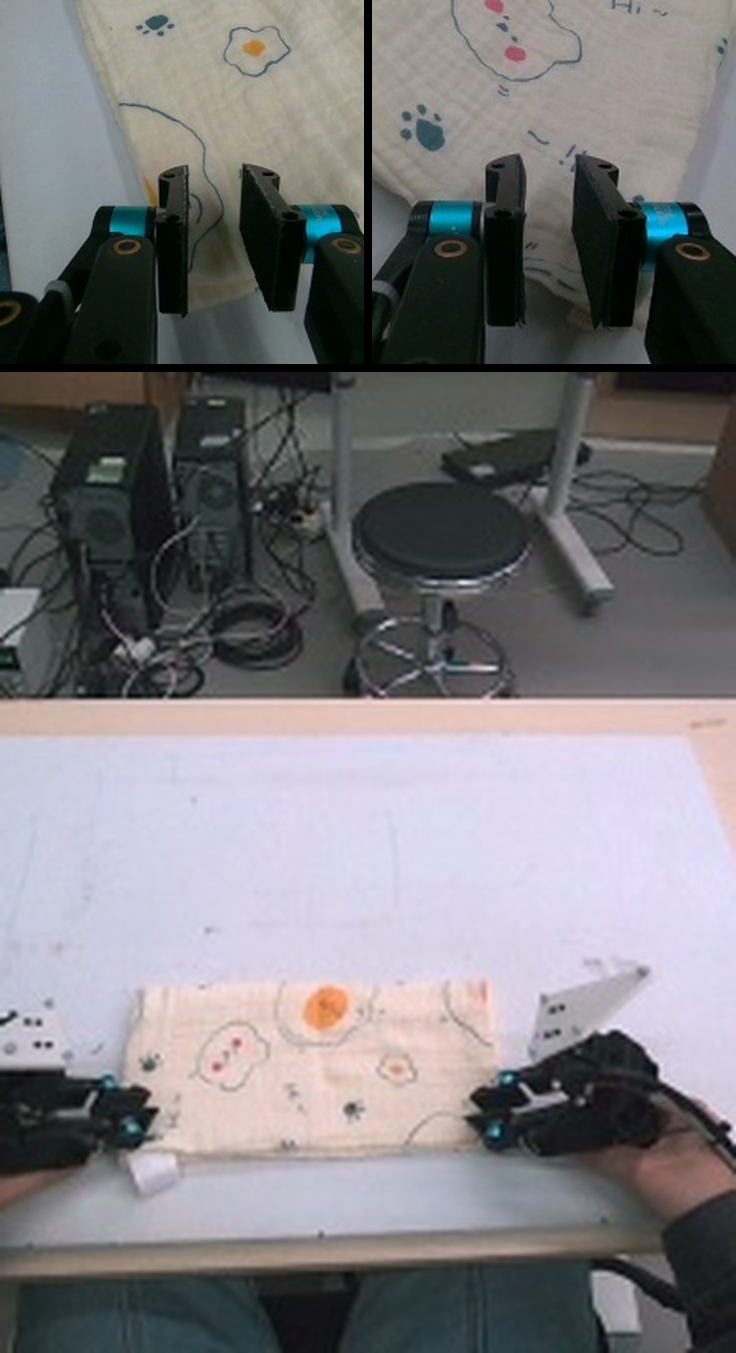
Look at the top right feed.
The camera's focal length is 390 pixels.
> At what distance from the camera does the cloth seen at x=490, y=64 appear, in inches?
5.2 inches
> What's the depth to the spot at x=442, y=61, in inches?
4.9 inches
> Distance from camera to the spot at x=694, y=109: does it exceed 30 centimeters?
no
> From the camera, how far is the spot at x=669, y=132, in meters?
0.150 meters
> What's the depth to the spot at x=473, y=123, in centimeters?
10.6 centimeters
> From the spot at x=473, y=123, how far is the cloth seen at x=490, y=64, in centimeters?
3.7 centimeters
